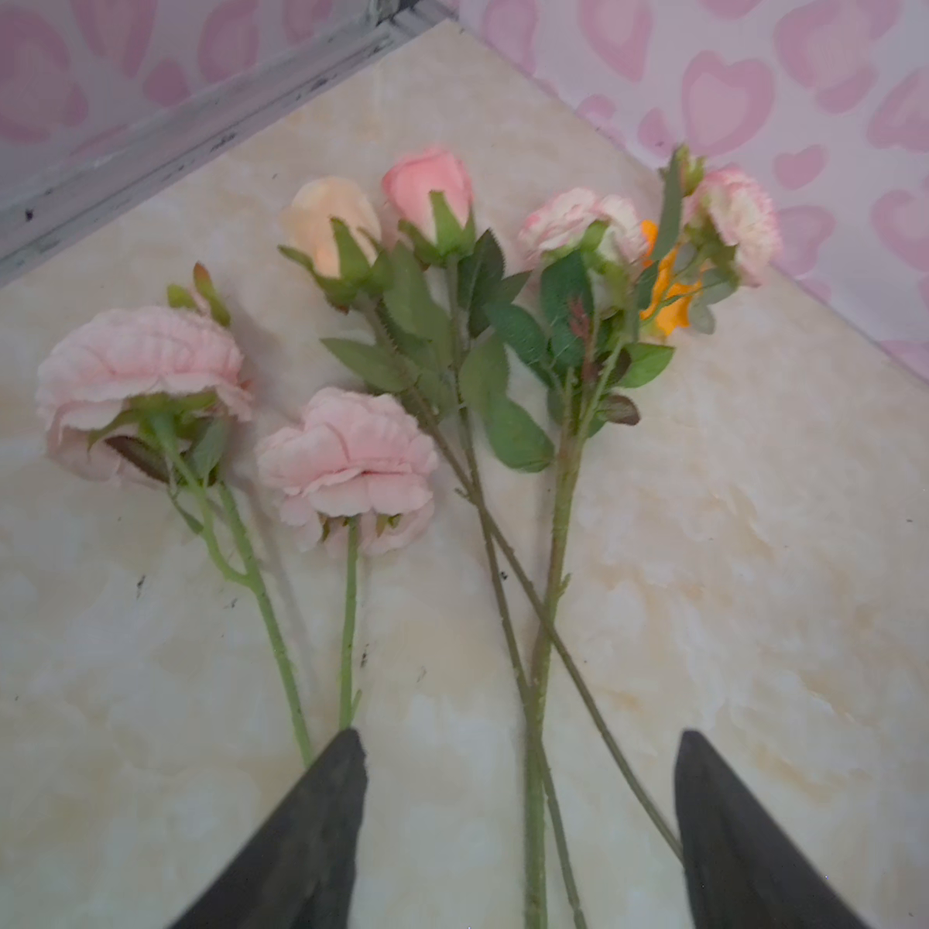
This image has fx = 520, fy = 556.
### In top-left-origin pixel coordinates, would checking whether the y of the bouquet at column 144, row 398 is below the y of the stem at column 351, row 578 numerically return true?
yes

### Seen from the camera, which direction should I sweep my arm to get from the bouquet at column 144, row 398 over to the stem at column 351, row 578: left or right?
right

### To slide the bouquet at column 144, row 398 away from the centre of the photo, which side of it should I push, right or left?
right

